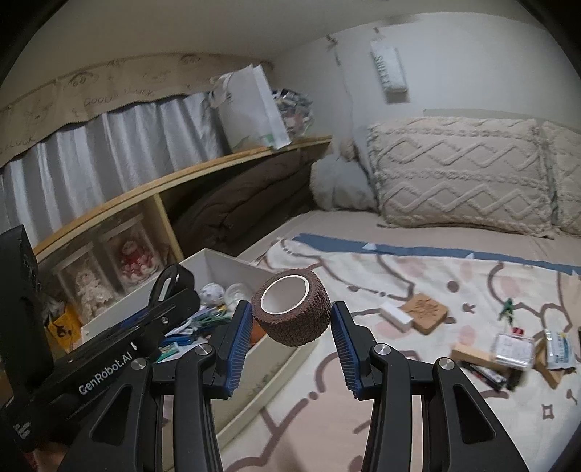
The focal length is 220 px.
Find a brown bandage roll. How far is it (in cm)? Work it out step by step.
Pixel: (291, 307)
Edge pixels: (271, 277), (316, 338)
Size in pixels = √((316 − 271)² + (338 − 277)²) = 76 px
Real size ≈ 4.4 cm
Distance = focal length × real size ÷ size in pixels = 220 × 4.4 ÷ 76 = 12.7 cm
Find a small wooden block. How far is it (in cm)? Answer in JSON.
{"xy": [426, 312], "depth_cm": 30.9}
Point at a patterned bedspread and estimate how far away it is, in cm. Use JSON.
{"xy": [313, 426], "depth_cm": 20.6}
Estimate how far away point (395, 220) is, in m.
0.680
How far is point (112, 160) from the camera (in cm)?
59.5
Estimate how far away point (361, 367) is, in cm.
7.1
